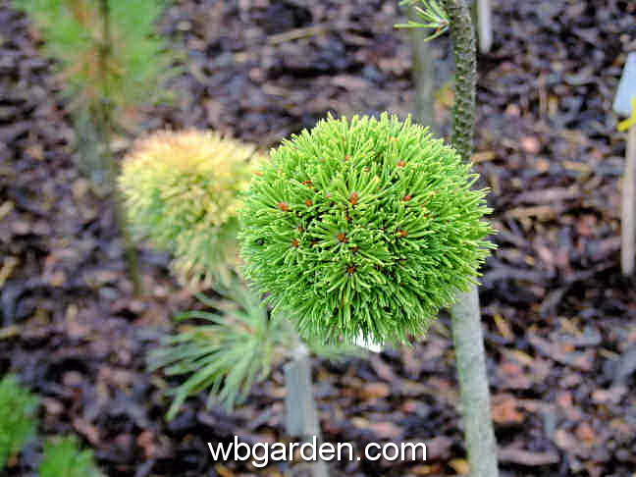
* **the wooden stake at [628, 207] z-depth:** 61.6 cm.
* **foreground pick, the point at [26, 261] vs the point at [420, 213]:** The point at [420, 213].
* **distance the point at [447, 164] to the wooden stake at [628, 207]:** 28.4 cm.
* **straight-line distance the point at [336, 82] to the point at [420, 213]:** 46.6 cm.
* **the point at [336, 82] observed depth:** 81.4 cm.
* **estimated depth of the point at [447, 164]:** 38.6 cm.
